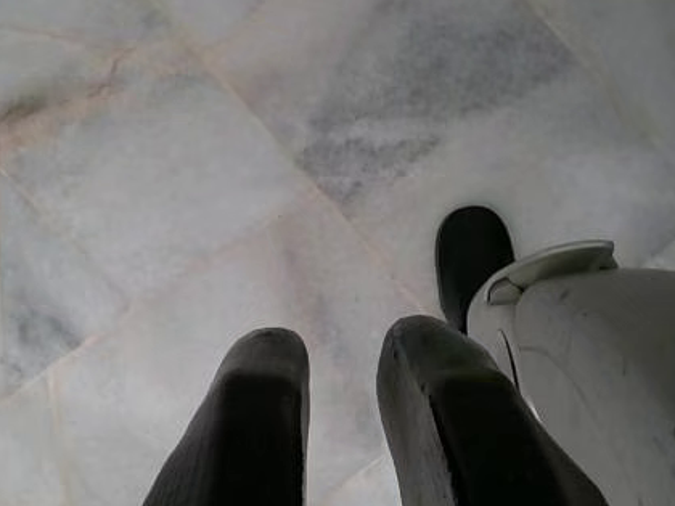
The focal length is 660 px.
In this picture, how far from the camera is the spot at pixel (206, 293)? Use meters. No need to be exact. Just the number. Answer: 0.66
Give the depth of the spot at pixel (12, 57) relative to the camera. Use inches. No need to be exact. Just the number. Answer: 27
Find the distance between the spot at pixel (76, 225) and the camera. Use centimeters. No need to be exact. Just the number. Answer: 68
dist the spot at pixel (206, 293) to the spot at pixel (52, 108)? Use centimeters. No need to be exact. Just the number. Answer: 25
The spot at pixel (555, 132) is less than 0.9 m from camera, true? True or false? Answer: true
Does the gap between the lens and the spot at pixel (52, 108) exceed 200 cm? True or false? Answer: false
